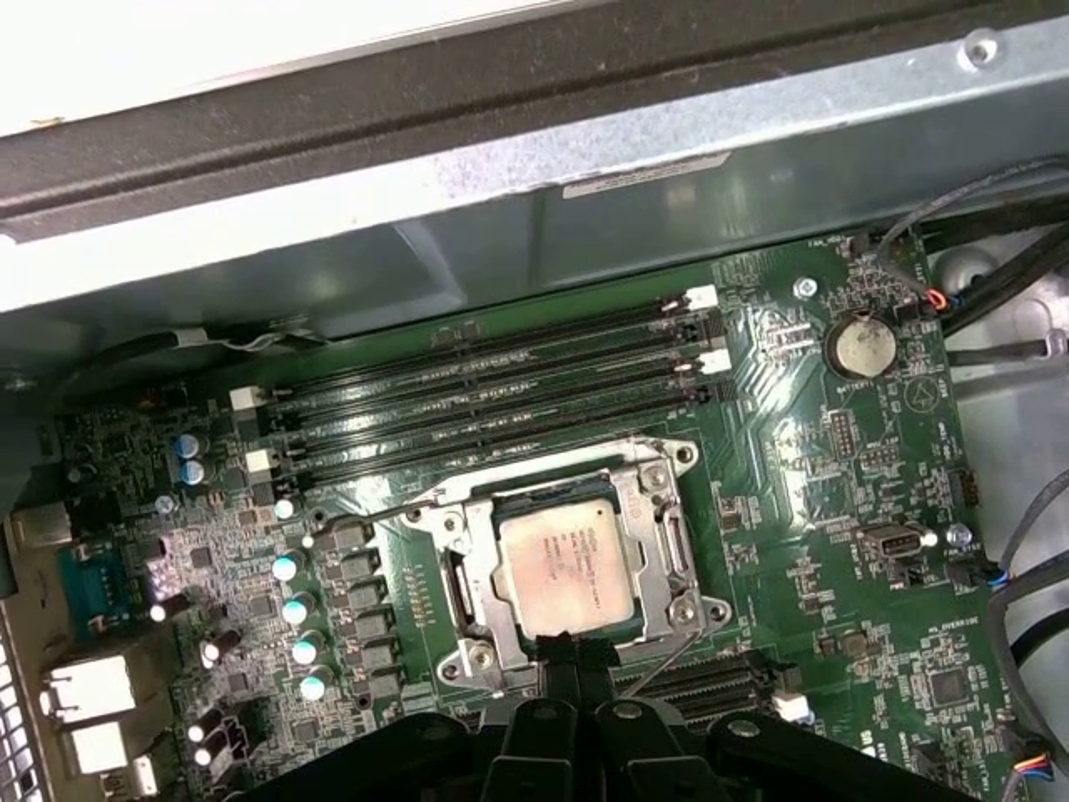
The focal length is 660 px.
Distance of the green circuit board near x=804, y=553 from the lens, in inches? 8.9in
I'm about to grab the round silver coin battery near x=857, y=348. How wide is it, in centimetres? 2.4cm
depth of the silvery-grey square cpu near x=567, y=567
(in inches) 8.6in
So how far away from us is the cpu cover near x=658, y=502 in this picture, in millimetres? 222mm
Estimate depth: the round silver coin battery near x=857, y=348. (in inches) 8.6in
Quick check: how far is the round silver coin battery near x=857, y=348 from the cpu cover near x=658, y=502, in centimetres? 8.4cm
